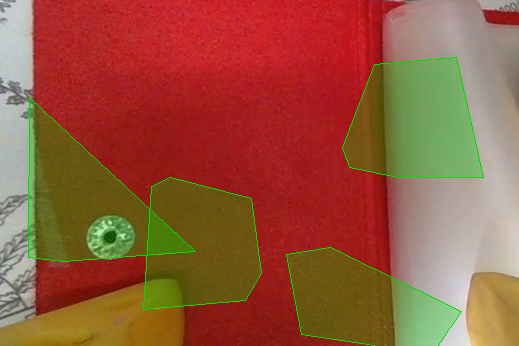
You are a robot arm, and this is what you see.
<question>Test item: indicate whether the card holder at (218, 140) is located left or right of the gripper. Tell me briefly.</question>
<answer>left</answer>
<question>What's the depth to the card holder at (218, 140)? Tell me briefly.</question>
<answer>It's roughly 10.3 centimeters from the lens.</answer>
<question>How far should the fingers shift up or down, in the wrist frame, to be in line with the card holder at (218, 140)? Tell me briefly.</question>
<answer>It's 2.5 centimeters up.</answer>
